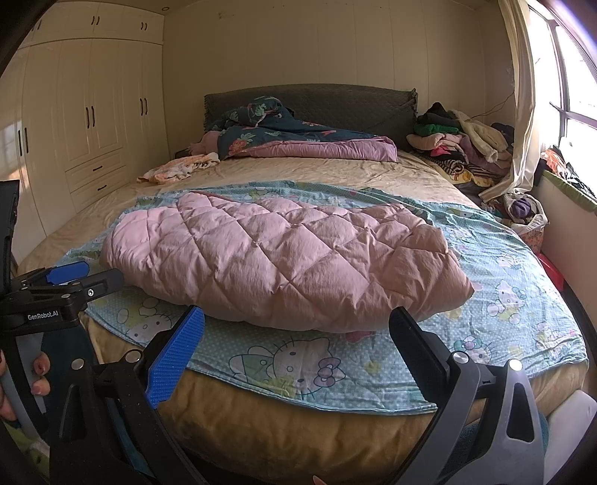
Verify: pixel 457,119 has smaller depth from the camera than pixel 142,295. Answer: no
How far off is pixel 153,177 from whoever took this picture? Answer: approximately 1.03 m
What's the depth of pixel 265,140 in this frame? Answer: approximately 1.38 m
